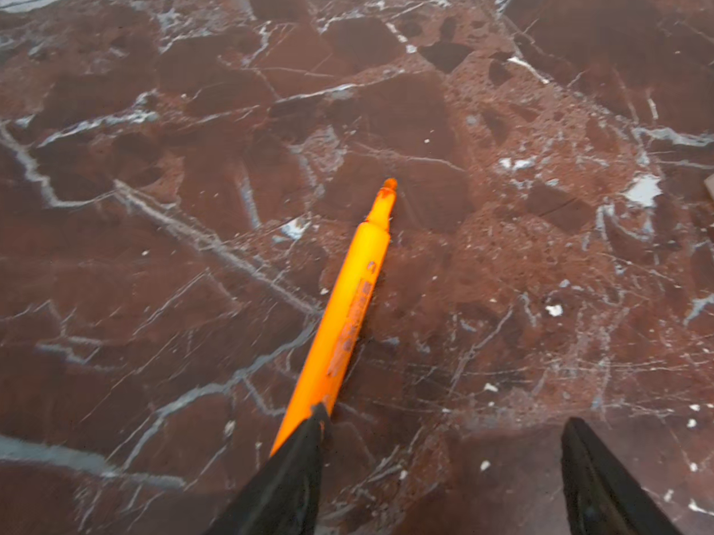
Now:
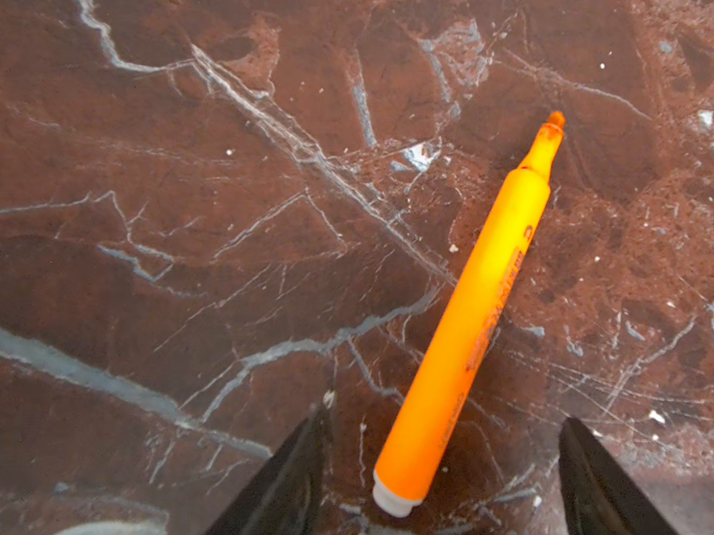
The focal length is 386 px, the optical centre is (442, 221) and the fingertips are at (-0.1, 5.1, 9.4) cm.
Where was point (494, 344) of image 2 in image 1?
[360, 357]
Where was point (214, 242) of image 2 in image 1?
[133, 323]
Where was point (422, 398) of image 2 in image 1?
[296, 405]
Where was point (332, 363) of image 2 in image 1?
[231, 399]
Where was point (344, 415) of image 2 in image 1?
[243, 438]
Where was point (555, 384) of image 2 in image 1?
[410, 378]
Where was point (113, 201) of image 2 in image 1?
[50, 308]
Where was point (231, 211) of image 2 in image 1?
[147, 297]
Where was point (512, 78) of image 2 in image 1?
[361, 161]
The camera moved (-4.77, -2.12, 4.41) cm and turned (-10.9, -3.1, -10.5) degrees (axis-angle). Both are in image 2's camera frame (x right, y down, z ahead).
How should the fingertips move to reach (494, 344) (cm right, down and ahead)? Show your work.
In image 1: (360, 357)
Lens distortion: small
Without the rotation = (360, 357) rotated by (10.9, 3.1, 10.5) degrees = (369, 264)
Parallax in x = 369 − 494 = -125 px
Pixels from centre = 369 − 442 = -73 px
Depth = (focal length × move right − pixels from centre × move ahead) / parallax = (386 × (-4.77) − (-73) × 4.41) / (-125) = (-1841.22 − (-321.93)) / (-125) = -1519.29 / (-125) = 12.2 cm
Right of the camera ≈ 1.7 cm
Down from the camera ≈ 3.6 cm
From the fingertips = (right, down, depth) − fingertips = (1.7, 3.6, 12.2) − (-0.1, 5.1, 9.4) = (1.8, -1.5, 2.8) cm
Between the fingers? no
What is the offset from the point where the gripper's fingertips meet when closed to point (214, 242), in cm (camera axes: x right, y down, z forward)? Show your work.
In image 1: (133, 323)
Lens distortion: small
Without the rotation = (133, 323) rotated by (10.9, 3.1, 10.5) degrees = (165, 193)
Parallax in x = 165 − 214 = -49 px
Pixels from centre = 165 − 442 = -277 px
Depth = (focal length × move right − pixels from centre × move ahead) / parallax = (386 × (-4.77) − (-277) × 4.41) / (-49) = (-1841.22 − (-1221.57)) / (-49) = -619.65 / (-49) = 12.6 cm
Right of the camera = (x − centre x) × depth / focal length = (214 − 442) × 12.6 / 386 = -7.4 cm
Down from the camera = (y − centre y) × depth / focal length = (242 − 221) × 12.6 / 386 = 0.7 cm
From the fingertips = (right, down, depth) − fingertips = (-7.4, 0.7, 12.6) − (-0.1, 5.1, 9.4) = (-7.3, -4.4, 3.2) cm
Between the fingers? no
